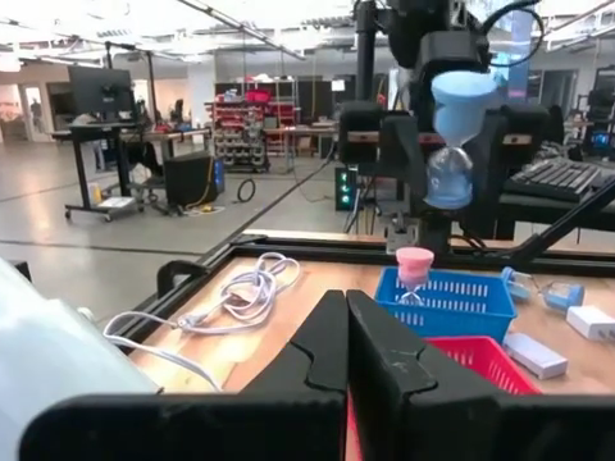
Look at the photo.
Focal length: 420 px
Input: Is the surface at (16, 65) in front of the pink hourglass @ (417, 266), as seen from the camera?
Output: no
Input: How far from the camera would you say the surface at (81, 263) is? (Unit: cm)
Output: Roughly 306.0 cm from the viewpoint.
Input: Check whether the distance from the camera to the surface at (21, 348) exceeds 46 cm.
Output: no
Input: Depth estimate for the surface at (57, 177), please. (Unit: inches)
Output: Depth: 204.0 in.
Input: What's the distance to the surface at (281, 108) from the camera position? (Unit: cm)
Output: 507.9 cm or so.
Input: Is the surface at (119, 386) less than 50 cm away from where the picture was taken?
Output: yes
